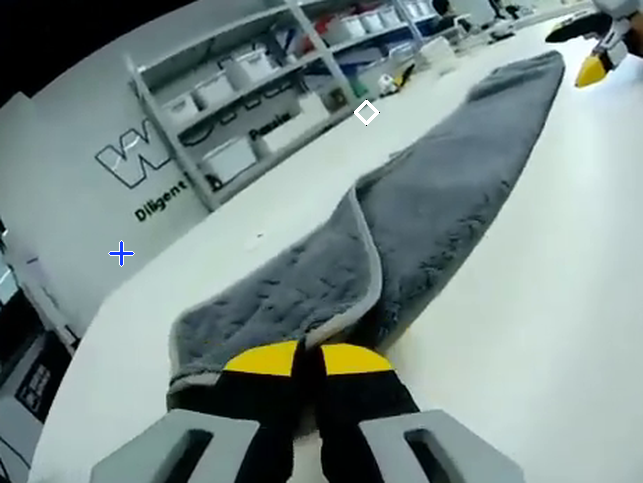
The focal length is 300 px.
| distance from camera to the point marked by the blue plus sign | 7.0 feet |
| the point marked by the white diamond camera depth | 3.3 feet |
